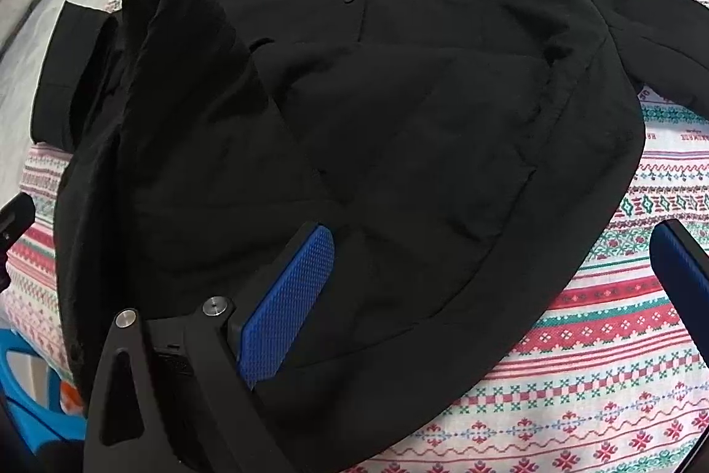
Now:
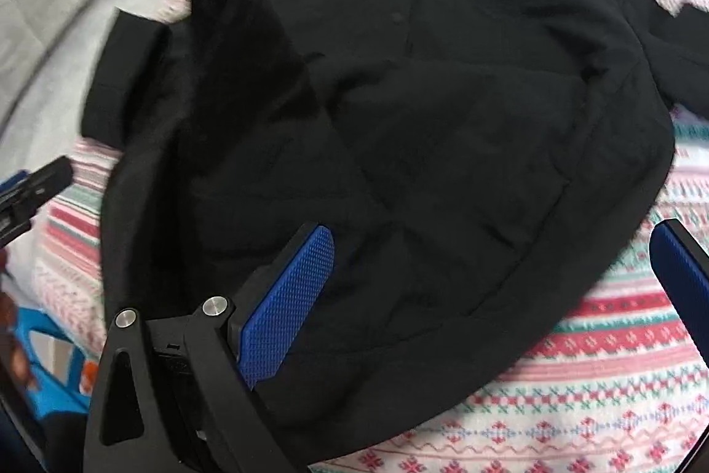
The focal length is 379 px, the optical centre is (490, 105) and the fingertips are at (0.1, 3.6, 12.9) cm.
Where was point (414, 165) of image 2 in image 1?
[370, 159]
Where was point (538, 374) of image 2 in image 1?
[514, 371]
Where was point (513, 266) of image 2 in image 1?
[480, 261]
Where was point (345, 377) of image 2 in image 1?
[318, 388]
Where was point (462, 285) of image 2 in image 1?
[427, 284]
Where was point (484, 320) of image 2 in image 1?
[455, 320]
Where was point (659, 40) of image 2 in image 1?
[624, 20]
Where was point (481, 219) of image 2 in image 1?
[443, 214]
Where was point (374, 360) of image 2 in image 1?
[343, 369]
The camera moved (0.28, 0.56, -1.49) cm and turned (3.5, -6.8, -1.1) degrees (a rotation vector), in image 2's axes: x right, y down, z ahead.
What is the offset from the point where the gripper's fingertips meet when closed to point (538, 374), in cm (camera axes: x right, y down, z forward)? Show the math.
In image 1: (514, 371)
Lens distortion: noticeable, but triangulation still works here
Corrected for the turn = (514, 371) rotated by (-3.5, 6.8, 1.1) degrees = (556, 412)
Disparity in y = 412 - 374 = 38 px
Pixels from centre = 412 - 105 = 307 px
Depth = (focal length * move down - pixels from centre * move ahead) / disparity = (379 * 0.56 - 307 * (-1.49)) / 38 = (212.24 - (-457.43)) / 38 = 669.67 / 38 = 17.6 cm
Right of the camera ~ 2.7 cm
Down from the camera ~ 15.4 cm
Offset = (right, down, depth) - fingertips = (2.7, 15.4, 17.6) - (0.1, 3.6, 12.9) = (2.6, 11.8, 4.7) cm
Would the fingertips close on that exact spot? no
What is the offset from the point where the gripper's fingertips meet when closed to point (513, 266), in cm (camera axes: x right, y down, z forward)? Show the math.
In image 1: (480, 261)
Lens distortion: small
Corrected for the turn = (480, 261) rotated by (-3.5, 6.8, 1.1) degrees = (522, 290)
Disparity in y = 290 - 266 = 24 px
Pixels from centre = 290 - 105 = 185 px
Depth = (focal length * move down - pixels from centre * move ahead) / disparity = (379 * 0.56 - 185 * (-1.49)) / 24 = (212.24 - (-275.65)) / 24 = 487.89 / 24 = 20.3 cm
Right of the camera ~ 1.3 cm
Down from the camera ~ 9.2 cm
Offset = (right, down, depth) - fingertips = (1.3, 9.2, 20.3) - (0.1, 3.6, 12.9) = (1.2, 5.6, 7.4) cm
Would the fingertips close on that exact spot? no
